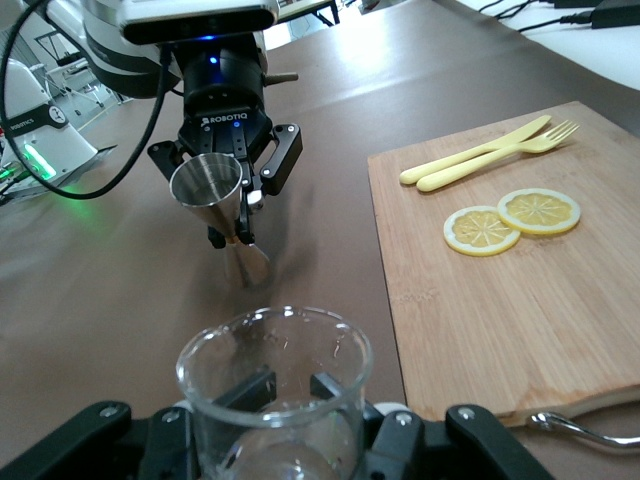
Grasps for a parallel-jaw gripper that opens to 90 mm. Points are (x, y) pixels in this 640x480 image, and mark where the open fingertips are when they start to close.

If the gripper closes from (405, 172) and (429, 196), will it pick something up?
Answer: No

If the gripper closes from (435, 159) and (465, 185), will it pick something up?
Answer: Yes

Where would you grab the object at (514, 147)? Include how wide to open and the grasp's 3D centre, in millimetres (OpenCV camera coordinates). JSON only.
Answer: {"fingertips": [[473, 145], [503, 169]], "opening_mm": 60, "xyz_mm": [164, -84, 382]}

